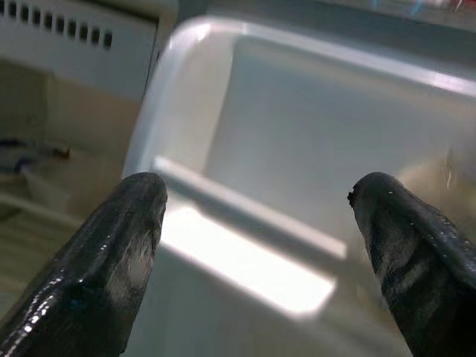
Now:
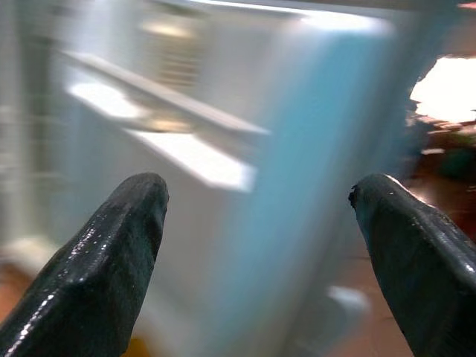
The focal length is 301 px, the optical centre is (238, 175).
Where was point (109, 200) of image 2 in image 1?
on the gripper
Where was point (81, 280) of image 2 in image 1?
on the gripper
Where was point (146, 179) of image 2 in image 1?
on the gripper
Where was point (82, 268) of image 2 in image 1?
on the gripper
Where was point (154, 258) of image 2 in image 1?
on the gripper
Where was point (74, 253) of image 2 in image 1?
on the gripper
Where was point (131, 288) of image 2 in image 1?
on the gripper
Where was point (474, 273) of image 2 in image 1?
on the gripper
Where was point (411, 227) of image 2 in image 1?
on the gripper
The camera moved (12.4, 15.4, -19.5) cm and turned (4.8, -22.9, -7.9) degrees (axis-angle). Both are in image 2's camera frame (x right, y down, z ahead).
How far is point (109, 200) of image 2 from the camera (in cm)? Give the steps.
Match in image 1: it moves with the camera, so can't triangulate
Estimated depth ≈ 7.9 cm
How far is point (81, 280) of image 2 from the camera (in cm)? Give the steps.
Match in image 1: it moves with the camera, so can't triangulate
Estimated depth ≈ 5.6 cm
